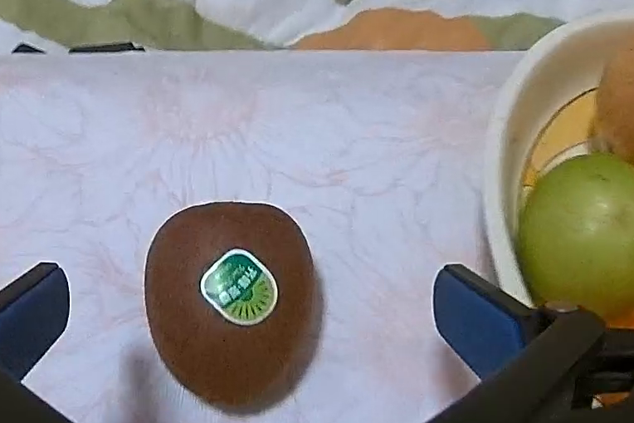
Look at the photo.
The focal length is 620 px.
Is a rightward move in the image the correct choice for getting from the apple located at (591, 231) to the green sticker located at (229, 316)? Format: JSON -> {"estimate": "no"}
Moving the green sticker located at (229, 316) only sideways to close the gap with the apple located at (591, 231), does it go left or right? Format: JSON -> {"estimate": "right"}
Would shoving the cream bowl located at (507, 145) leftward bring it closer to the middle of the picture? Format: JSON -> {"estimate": "yes"}
